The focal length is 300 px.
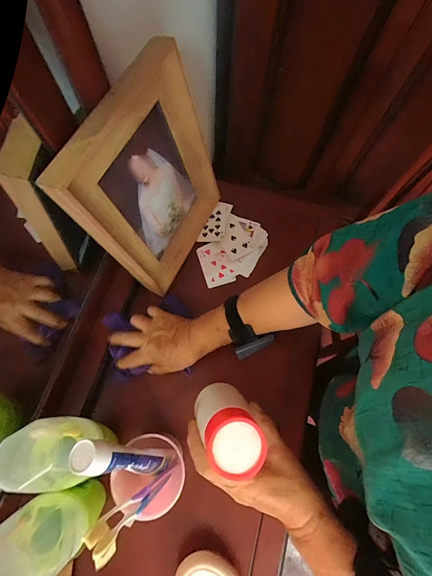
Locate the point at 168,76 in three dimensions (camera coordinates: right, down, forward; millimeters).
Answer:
(-64, -285, 394)

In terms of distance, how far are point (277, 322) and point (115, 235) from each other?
0.838 feet

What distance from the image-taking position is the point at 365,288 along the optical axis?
307 mm

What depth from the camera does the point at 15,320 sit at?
499 mm

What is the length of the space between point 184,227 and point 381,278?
38.4 centimetres

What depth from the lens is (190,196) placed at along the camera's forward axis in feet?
1.848

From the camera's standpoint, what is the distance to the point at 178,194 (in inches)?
21.00

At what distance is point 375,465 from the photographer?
10.29 inches

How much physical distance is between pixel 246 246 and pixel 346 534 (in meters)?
0.449

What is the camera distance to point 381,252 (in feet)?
0.890

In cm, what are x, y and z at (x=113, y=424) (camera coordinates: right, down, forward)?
(-17.0, 22.7, 49.8)

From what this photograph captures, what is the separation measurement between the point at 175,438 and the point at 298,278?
353mm

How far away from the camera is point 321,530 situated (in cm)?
30.6

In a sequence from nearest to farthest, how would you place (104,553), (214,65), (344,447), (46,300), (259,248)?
(104,553), (344,447), (46,300), (259,248), (214,65)

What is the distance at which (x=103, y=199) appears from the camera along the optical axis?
1.233 feet

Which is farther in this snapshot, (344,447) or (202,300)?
(202,300)

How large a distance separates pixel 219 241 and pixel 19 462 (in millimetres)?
445

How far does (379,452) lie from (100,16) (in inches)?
45.30

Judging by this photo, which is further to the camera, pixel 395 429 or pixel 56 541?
pixel 56 541

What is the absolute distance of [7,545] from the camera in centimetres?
31.6

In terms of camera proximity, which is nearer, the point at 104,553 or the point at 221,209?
the point at 104,553

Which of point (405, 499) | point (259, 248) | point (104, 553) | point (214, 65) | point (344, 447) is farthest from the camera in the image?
point (214, 65)

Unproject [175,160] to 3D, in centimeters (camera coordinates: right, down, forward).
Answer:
(-6.7, -21.4, 49.4)
